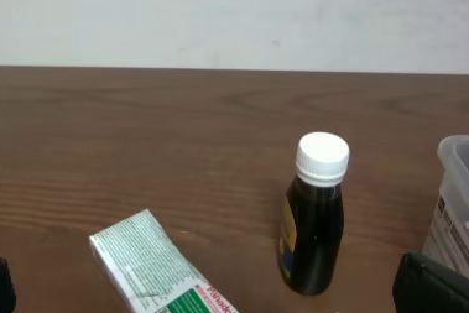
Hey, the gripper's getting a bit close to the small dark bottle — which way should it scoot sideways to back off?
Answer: left
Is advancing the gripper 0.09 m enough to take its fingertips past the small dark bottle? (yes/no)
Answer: no
